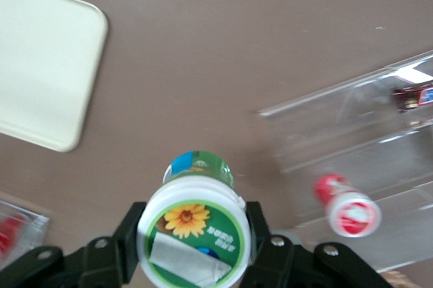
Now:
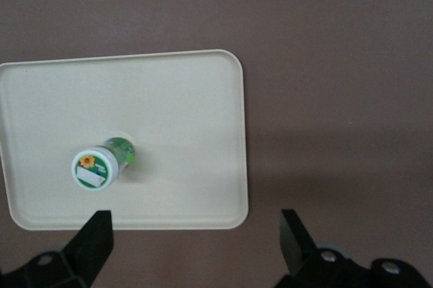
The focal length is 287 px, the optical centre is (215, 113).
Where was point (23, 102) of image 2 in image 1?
out of view
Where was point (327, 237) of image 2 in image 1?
[133, 185]
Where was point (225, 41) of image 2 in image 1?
[102, 1]
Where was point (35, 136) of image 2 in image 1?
out of view
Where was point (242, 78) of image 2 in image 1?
[104, 34]
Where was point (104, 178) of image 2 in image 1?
out of view
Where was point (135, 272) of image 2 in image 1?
out of view
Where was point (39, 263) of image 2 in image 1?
on the gripper
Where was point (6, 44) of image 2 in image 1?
out of view
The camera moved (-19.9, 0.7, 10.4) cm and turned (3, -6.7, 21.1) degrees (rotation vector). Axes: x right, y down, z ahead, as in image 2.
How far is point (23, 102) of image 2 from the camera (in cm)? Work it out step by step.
In image 1: out of view, so can't triangulate
Estimated depth ≈ 43.9 cm
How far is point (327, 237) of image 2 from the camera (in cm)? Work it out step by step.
In image 1: (133, 185)
Lens distortion: small
With the camera's turn undone = (133, 185) rotated by (-3, 6.7, -21.1) degrees = (200, 218)
Disparity in x = 200 − 327 = -127 px
Pixels from centre = 200 − 215 = -15 px
Depth = (focal length × move right − pixels from centre × move ahead) ÷ disparity = (287 × (-19.9) − (-15) × 10.4) ÷ (-127) = (-5711.3 − (-156)) ÷ (-127) = -5555.3 ÷ (-127) = 43.7 cm
